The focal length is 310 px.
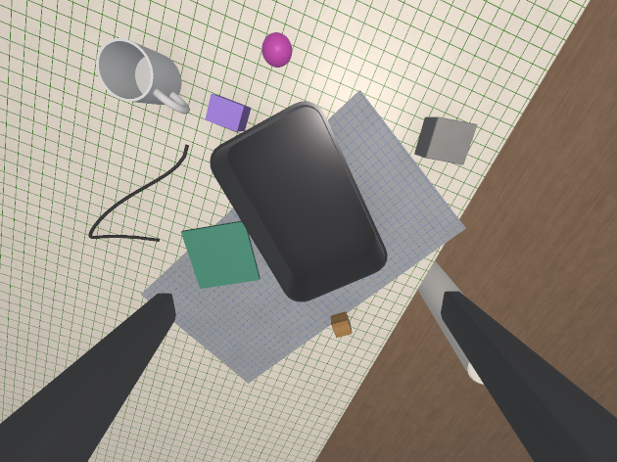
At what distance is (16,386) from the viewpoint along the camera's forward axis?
25.29 inches

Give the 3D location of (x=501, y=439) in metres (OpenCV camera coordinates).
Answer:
(1.220, 1.320, 1.930)

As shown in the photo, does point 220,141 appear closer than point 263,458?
Yes

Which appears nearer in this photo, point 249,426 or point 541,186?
point 249,426

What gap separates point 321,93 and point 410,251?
0.29 m

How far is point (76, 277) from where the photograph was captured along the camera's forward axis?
55.0 centimetres

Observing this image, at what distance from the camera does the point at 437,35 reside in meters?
0.41

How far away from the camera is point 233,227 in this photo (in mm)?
502

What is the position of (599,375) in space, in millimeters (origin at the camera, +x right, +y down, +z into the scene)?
(1654, 821, 1740)

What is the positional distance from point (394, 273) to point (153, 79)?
1.480ft

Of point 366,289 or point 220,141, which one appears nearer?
point 220,141

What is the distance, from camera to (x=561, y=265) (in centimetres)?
151.8

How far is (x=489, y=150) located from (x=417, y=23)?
20.6cm

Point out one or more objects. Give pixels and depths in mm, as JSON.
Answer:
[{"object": "block", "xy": [227, 113], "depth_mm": 404}, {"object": "mug", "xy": [134, 74], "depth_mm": 431}, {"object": "cube", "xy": [445, 139], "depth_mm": 405}, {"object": "tile", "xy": [221, 254], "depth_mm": 519}, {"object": "ball", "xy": [276, 49], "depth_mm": 386}, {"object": "bin", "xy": [300, 203], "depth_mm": 490}]

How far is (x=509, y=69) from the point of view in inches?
16.63

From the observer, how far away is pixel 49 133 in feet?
1.53

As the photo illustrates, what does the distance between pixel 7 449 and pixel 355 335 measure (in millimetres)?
559

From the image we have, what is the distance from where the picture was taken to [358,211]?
0.49 metres
